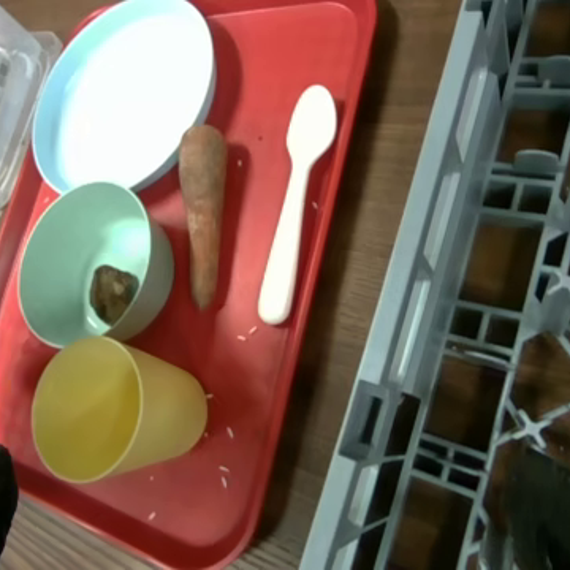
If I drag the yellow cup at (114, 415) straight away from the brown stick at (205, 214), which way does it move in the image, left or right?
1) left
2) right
1

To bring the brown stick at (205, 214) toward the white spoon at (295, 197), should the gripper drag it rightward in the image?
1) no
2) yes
2

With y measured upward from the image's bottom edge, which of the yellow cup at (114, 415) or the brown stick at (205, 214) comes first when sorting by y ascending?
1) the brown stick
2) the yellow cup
2

